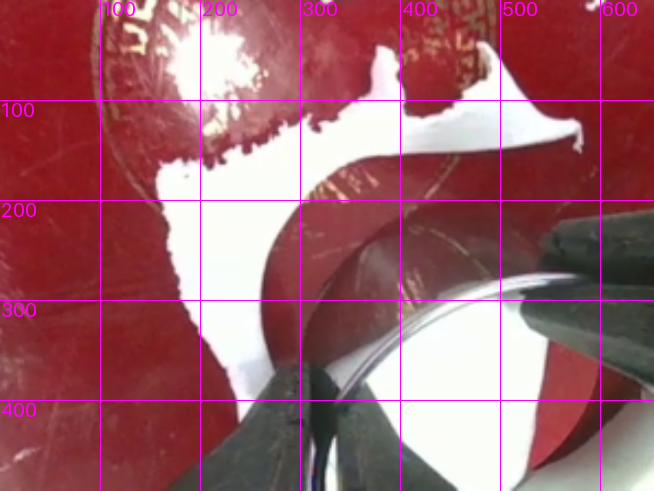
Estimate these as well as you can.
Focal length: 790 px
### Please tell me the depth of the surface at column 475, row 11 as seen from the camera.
In this image, the depth of the surface at column 475, row 11 is roughly 0.140 meters.

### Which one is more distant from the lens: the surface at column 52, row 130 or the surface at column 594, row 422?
Between the surface at column 52, row 130 and the surface at column 594, row 422, the one lying at greater depth is the surface at column 594, row 422.

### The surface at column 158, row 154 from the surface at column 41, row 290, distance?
A straight line from the surface at column 158, row 154 to the surface at column 41, row 290 would be 0.030 meters long.

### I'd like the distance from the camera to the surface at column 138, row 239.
The surface at column 138, row 239 appears at a camera distance of 0.135 meters.

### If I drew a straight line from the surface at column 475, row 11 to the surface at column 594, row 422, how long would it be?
The distance of the surface at column 475, row 11 from the surface at column 594, row 422 is about 0.081 meters.

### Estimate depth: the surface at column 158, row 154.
The camera is separated from the surface at column 158, row 154 by 0.130 meters.

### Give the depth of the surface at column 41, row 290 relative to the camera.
The surface at column 41, row 290 appears at a camera distance of 0.133 meters.

